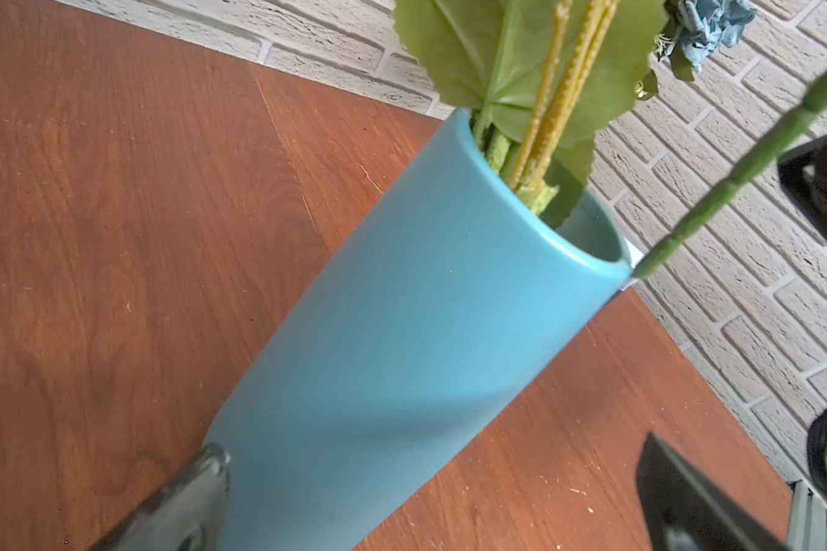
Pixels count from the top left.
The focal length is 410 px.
[INFO] fingertip-to-blue vase near (452, 296) distance: 1.5 inches
